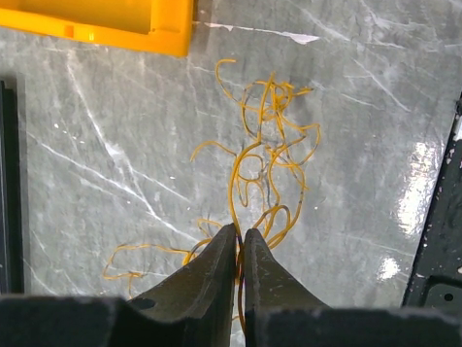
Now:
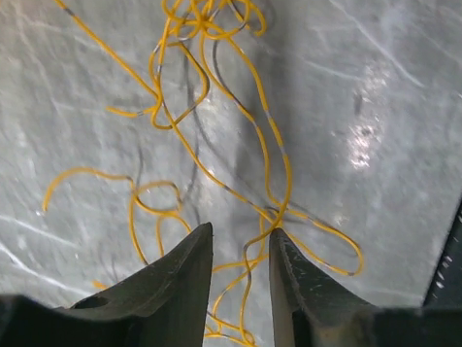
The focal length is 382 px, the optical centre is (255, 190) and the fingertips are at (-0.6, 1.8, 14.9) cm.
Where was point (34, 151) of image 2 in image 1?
[179, 138]
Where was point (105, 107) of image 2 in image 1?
[225, 114]
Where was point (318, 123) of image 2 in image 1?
[347, 130]
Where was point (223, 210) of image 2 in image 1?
[285, 182]
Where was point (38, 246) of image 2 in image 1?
[166, 200]
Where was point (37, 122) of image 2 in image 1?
[184, 121]
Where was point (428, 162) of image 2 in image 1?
[414, 157]
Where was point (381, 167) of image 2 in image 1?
[385, 159]
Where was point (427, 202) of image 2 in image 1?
[414, 184]
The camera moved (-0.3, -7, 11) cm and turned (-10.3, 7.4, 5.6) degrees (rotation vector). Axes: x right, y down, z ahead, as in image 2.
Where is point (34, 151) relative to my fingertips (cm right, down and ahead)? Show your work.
Match in image 1: (179, 138)
Lens distortion: small
Without the rotation = (179, 138) rotated by (10.3, -7.4, -5.6) degrees = (113, 73)
Disparity in x = 113 − 34 = 79 px
Pixels from centre = 113 − 255 = -142 px
Depth = (focal length × move right − pixels from centre × move ahead) / disparity = (382 × (-0.3) − (-142) × 11) / 79 = (-114.6 − (-1562)) / 79 = 1447.4 / 79 = 18.3 cm
Right of the camera ≈ -10.8 cm
Down from the camera ≈ -1.9 cm
Offset = (right, down, depth) − fingertips = (-10.8, -1.9, 18.3) − (-0.6, 1.8, 14.9) = (-10.2, -3.7, 3.4) cm
Between the fingers? no
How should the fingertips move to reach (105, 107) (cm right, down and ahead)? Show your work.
Match in image 1: (225, 114)
Lens distortion: small
Without the rotation = (225, 114) rotated by (10.3, -7.4, -5.6) degrees = (160, 43)
Disparity in y = 43 − 107 = -64 px
Pixels from centre = 43 − 190 = -147 px
Depth = (focal length × move down − pixels from centre × move ahead) / disparity = (382 × (-7) − (-147) × 11) / (-64) = (-2674 − (-1617)) / (-64) = -1057 / (-64) = 16.5 cm
Right of the camera = (x − centre x) × depth / focal length = (105 − 255) × 16.5 / 382 = -6.5 cm
Down from the camera = (y − centre y) × depth / focal length = (107 − 190) × 16.5 / 382 = -3.6 cm
Offset = (right, down, depth) − fingertips = (-6.5, -3.6, 16.5) − (-0.6, 1.8, 14.9) = (-5.9, -5.4, 1.6) cm
Between the fingers? no
